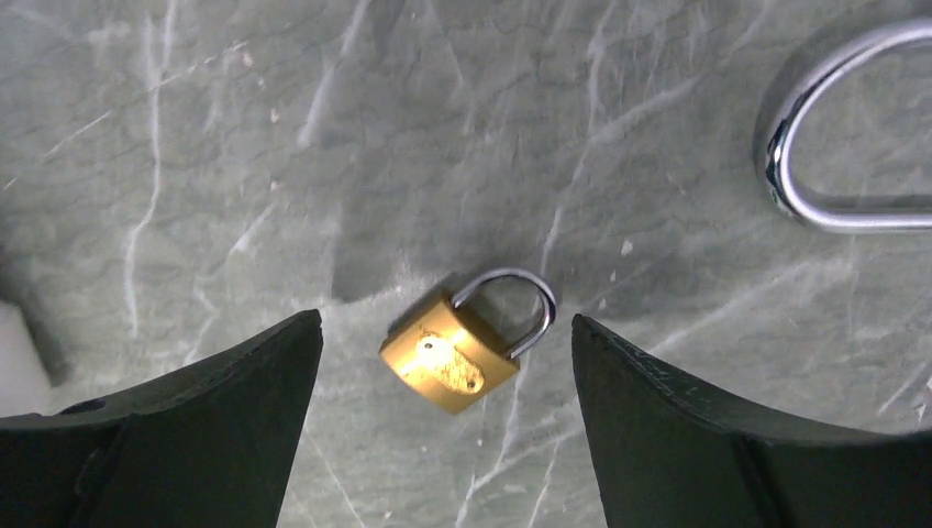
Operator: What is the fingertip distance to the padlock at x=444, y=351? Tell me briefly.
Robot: The distance separating the padlock at x=444, y=351 from the fingertips is 1.0 cm.
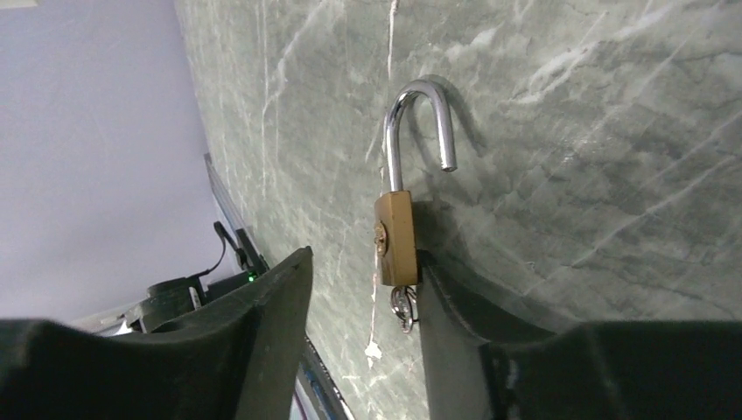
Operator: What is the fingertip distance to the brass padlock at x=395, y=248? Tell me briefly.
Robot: The distance separating the brass padlock at x=395, y=248 from the fingertips is 2.7 cm.
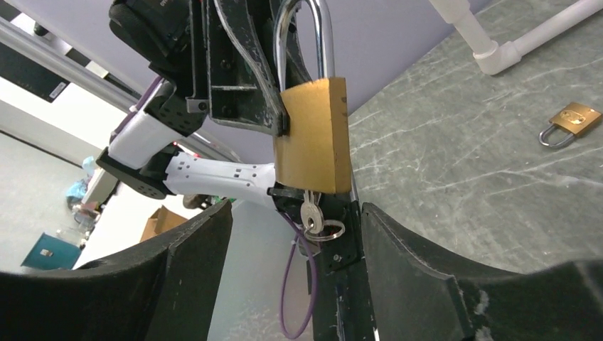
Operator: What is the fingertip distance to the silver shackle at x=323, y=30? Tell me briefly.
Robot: The distance separating the silver shackle at x=323, y=30 from the fingertips is 8.3 cm.
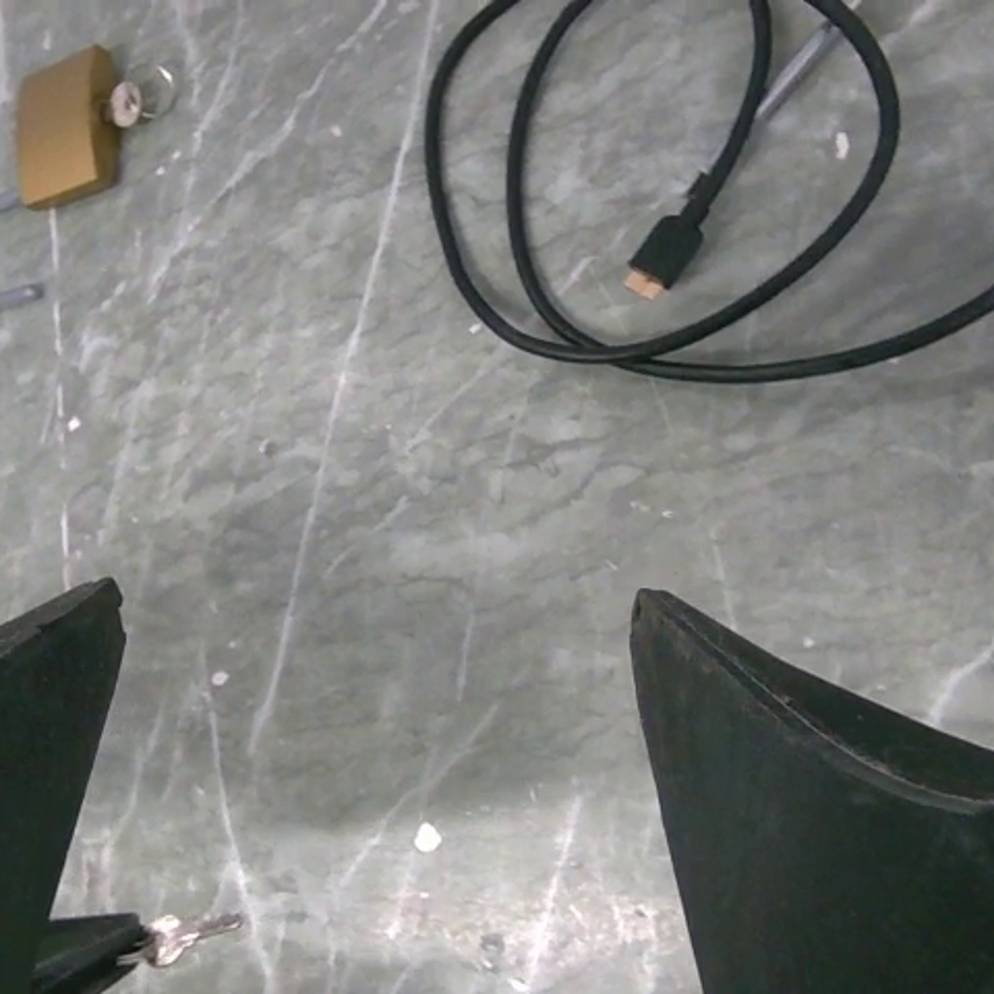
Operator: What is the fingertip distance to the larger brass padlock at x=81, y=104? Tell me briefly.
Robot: The distance separating the larger brass padlock at x=81, y=104 from the fingertips is 35.5 cm.
